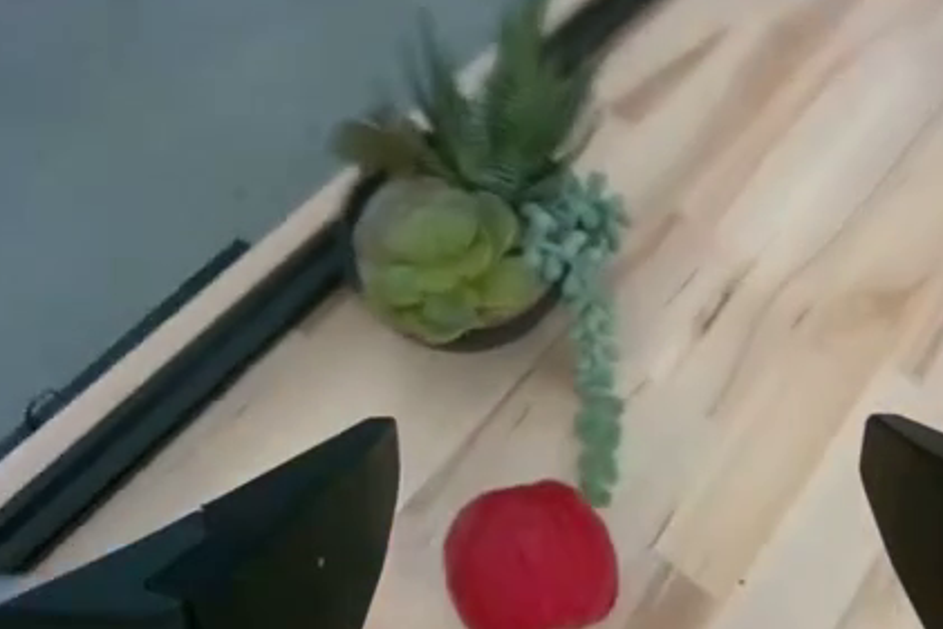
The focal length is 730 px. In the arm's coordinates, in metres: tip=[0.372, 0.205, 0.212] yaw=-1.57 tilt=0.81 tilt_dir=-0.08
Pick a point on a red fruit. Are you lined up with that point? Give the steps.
Red fruit: at (527, 562)
Spot straight below the gripper: (567, 570)
Offset right in the image ≈ -0.015 m
Offset up in the image ≈ 0.002 m
Image right, in the arm's axes = (cos(yaw), sin(yaw)) = (cos(-1.57), sin(-1.57)) = (0.001, -1.000)
Image up, in the arm's axes = (-sin(yaw), cos(yaw)) = (1.000, 0.001)
Move = offset right * image right + offset up * image up = -0.015 * (0.001, -1.000) + 0.002 * (1.000, 0.001) = (0.002, 0.015) m
Target = tip + move = (0.372, 0.205) + (0.002, 0.015) = (0.374, 0.220) m
Length of the move = sqrt(0.002^2 + 0.015^2) = 0.015 m
Lined up (within 0.02 m)? 0.015 < 0.02, so yes
